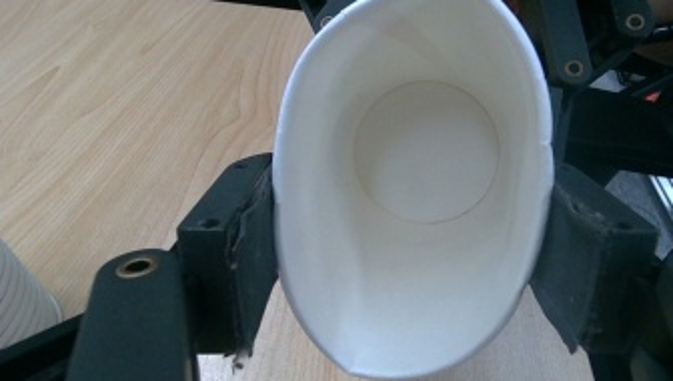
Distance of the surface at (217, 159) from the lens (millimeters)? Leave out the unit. 302
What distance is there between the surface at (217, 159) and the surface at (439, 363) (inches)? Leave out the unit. 9.5
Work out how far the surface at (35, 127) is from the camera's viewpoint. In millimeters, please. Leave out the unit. 319
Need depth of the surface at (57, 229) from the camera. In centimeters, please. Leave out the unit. 25.8
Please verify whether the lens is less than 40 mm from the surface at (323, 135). No.
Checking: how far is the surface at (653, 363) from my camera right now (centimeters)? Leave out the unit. 6.8
